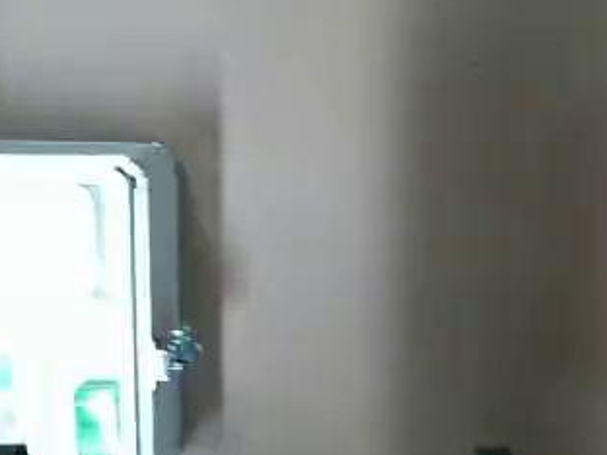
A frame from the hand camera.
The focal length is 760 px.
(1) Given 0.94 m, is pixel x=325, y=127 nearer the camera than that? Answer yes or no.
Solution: yes
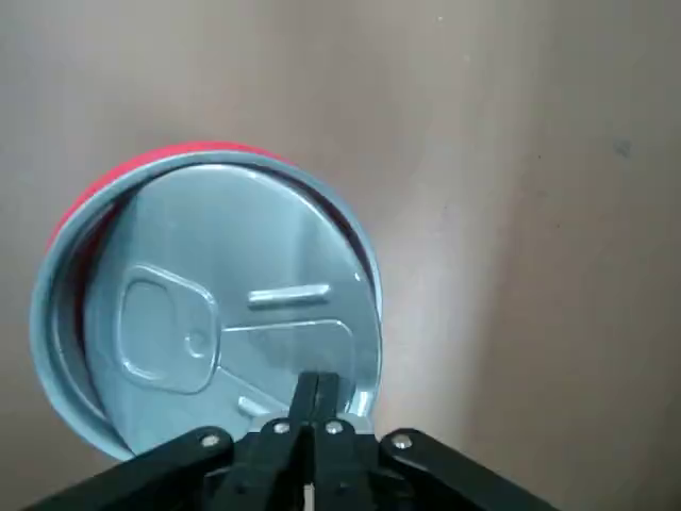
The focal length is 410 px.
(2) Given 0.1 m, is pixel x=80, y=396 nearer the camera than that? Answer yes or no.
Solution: no
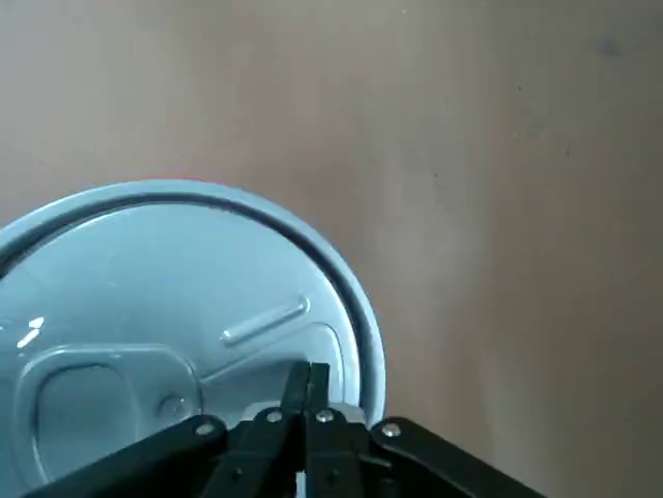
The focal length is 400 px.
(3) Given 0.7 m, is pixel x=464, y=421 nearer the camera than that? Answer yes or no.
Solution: yes
